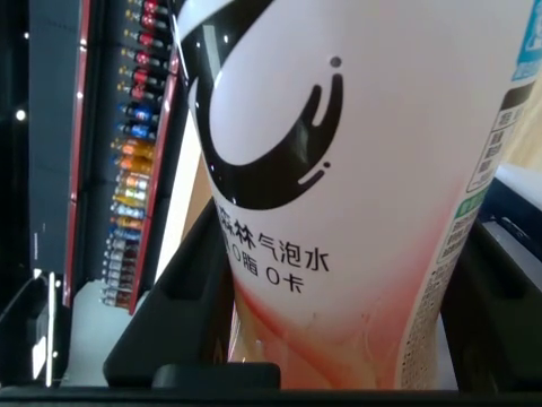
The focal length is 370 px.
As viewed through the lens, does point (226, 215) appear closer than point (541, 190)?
Yes

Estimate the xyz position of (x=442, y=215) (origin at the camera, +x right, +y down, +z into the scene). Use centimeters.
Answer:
(3.1, 0.2, 6.5)

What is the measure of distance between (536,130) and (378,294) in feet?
0.546

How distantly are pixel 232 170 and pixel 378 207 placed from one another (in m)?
0.027

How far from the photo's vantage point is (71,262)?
224.9 cm

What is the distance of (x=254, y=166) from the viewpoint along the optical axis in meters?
0.066

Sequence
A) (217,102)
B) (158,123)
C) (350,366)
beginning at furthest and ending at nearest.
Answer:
(158,123) → (350,366) → (217,102)

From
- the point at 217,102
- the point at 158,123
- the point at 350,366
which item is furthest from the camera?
the point at 158,123

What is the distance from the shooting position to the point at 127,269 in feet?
7.555

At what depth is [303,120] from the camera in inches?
2.28

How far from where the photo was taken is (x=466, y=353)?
0.266 feet

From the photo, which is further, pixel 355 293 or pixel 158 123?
pixel 158 123

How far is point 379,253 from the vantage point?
68mm

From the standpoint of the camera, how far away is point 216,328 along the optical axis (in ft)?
0.268

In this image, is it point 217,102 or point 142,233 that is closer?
point 217,102

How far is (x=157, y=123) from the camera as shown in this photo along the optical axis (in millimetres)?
1940

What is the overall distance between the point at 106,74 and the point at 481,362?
81.40 inches

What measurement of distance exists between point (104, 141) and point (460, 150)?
2.151 m

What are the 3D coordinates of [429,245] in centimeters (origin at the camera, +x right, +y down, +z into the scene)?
(3.0, 0.8, 6.8)

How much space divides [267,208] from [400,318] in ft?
0.127

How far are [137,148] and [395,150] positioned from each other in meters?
2.086

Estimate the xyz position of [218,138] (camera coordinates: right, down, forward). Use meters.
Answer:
(-0.009, -0.012, 0.068)

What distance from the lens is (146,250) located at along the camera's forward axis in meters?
2.240
